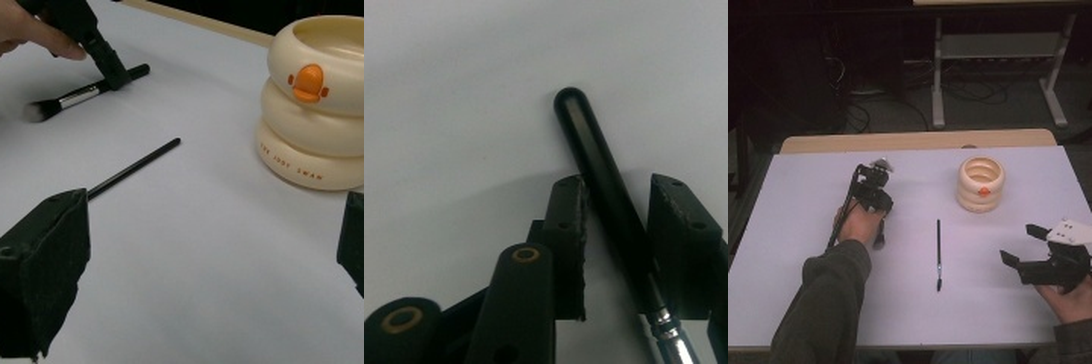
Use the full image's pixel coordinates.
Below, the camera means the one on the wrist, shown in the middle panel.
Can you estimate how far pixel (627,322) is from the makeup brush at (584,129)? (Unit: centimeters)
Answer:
About 6.5 centimeters.
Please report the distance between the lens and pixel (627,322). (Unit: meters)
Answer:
About 0.106 meters.
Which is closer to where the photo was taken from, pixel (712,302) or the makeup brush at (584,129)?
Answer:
Pixel (712,302).
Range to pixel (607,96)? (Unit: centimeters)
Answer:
About 11.2 centimeters.
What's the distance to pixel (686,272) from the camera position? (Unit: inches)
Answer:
About 2.7 inches.
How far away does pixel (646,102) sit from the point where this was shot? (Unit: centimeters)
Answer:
About 11.0 centimeters.
